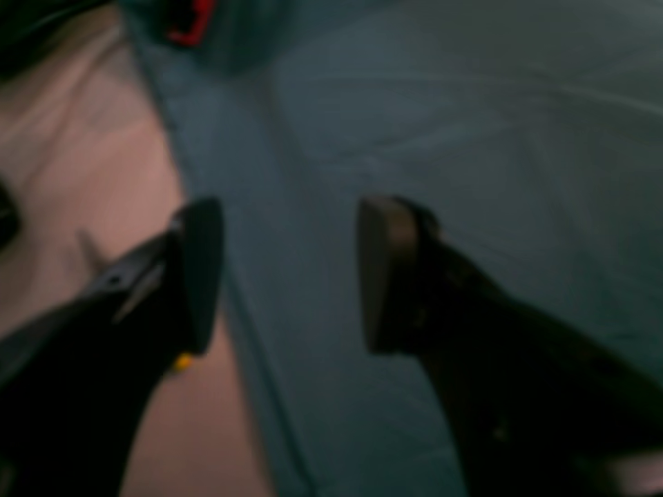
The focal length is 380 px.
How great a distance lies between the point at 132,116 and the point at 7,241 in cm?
17.9

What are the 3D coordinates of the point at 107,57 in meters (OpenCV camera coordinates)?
(-0.241, -0.206, 0.386)

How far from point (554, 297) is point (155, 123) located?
1.312ft

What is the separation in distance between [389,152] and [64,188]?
32.7cm

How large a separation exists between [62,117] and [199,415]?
0.339m

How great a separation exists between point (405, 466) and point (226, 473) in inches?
5.94

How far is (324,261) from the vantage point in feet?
1.107

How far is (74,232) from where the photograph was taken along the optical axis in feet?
1.169

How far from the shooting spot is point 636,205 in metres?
0.326

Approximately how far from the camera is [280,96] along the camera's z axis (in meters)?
0.368

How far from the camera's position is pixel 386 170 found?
347 millimetres

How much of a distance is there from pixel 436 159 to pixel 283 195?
0.142 m

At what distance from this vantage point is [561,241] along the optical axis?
0.325 m

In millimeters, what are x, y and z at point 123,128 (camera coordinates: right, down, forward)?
(-215, -124, 371)

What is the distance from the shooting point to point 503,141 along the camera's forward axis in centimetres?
34.4

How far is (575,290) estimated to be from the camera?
0.317 m

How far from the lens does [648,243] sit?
320 millimetres

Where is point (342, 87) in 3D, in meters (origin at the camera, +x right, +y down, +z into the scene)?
(0.009, -0.155, 0.365)
